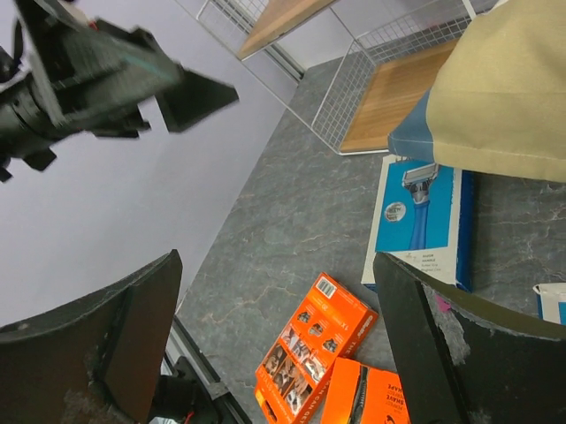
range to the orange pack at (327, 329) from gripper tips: 31.2 centimeters
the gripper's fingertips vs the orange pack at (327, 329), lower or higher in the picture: higher
